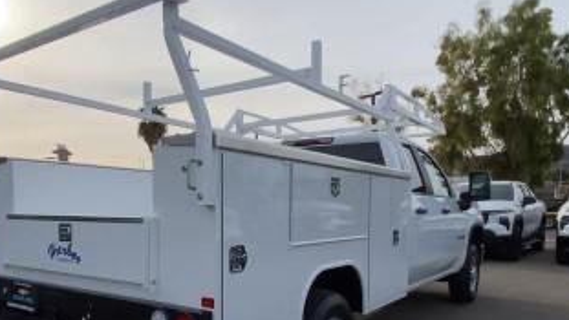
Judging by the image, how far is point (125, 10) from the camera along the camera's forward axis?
2916 mm

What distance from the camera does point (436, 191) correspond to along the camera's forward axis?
6146 mm

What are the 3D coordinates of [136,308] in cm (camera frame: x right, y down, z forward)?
(-78, 78, 280)

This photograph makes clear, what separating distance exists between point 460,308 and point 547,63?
1752 cm

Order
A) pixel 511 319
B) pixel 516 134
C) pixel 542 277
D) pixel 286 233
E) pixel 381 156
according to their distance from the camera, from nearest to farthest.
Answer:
pixel 286 233 < pixel 381 156 < pixel 511 319 < pixel 542 277 < pixel 516 134

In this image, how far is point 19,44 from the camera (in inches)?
139

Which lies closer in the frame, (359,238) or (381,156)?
(359,238)

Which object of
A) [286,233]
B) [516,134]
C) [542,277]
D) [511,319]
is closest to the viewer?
[286,233]

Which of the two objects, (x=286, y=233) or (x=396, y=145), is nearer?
(x=286, y=233)

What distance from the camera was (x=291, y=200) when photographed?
10.5 feet

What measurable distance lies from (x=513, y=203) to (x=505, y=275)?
107 inches

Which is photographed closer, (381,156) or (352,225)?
(352,225)

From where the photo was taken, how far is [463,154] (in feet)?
77.5

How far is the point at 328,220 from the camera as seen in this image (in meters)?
3.58

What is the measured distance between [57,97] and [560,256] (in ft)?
33.4

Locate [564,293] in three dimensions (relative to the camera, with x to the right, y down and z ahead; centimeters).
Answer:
(397, 193, 806)

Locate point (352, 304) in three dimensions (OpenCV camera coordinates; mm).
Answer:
(501, 1085, 4097)

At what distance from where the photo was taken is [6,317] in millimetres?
3306

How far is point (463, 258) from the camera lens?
273 inches

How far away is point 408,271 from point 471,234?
7.84ft

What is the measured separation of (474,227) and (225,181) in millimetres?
5327

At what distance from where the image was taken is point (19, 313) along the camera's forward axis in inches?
132

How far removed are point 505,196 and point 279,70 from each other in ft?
35.4
